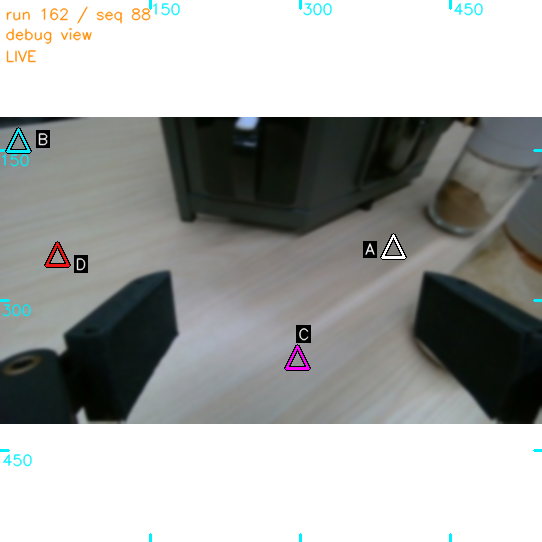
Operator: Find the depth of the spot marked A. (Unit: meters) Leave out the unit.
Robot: 0.254
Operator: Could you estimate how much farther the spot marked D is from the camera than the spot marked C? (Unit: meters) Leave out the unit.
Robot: 0.040
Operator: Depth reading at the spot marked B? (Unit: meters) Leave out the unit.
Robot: 0.340
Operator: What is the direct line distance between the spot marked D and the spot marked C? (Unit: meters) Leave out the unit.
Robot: 0.202
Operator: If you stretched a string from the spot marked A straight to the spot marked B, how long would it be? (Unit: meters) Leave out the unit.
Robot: 0.452
